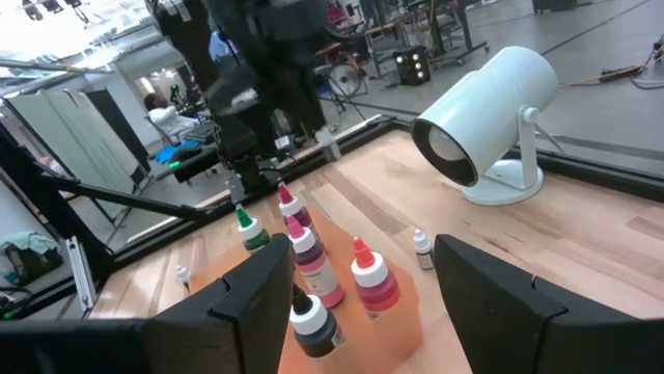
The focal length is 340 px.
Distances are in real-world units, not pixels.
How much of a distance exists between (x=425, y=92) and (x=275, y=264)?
375.8cm

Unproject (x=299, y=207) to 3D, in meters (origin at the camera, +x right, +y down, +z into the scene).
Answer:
(-0.044, 0.023, 0.441)

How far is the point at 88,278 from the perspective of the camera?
0.649 m

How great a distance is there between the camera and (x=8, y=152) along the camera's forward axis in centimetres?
59.8

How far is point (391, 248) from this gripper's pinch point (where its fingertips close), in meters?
0.341

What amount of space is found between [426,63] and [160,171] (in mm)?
3567

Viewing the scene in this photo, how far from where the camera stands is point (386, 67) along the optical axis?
445.4 centimetres

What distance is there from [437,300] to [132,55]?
4.828 metres

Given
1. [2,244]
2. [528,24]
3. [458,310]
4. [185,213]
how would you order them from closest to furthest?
[458,310] → [185,213] → [2,244] → [528,24]

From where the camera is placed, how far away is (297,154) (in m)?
0.890

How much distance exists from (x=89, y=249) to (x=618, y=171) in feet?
2.939

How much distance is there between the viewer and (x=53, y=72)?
384.3 centimetres

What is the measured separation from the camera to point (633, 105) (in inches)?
81.90

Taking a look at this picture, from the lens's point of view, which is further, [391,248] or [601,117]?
[601,117]

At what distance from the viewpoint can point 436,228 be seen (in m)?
0.440

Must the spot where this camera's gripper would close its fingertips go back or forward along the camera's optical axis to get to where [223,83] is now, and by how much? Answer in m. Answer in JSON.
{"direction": "forward", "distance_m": 0.201}

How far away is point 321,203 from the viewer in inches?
24.92

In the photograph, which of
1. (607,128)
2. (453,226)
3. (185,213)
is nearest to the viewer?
(453,226)

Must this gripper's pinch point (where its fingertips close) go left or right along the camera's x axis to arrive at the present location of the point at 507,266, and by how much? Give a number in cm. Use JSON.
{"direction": "right", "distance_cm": 3.1}

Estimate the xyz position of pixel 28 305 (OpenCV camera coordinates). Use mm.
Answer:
(-633, 242, 693)

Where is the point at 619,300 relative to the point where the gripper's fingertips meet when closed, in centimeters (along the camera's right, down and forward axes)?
(22.4, 7.2, 16.3)

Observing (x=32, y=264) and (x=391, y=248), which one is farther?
(x=32, y=264)

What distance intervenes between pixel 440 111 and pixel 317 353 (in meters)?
0.288

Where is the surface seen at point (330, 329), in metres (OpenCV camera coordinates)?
(-0.002, 0.108, 0.258)

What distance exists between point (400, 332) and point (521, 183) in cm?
27.0

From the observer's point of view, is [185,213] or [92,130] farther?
[92,130]

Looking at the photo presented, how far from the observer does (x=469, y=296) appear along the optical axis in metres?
0.084
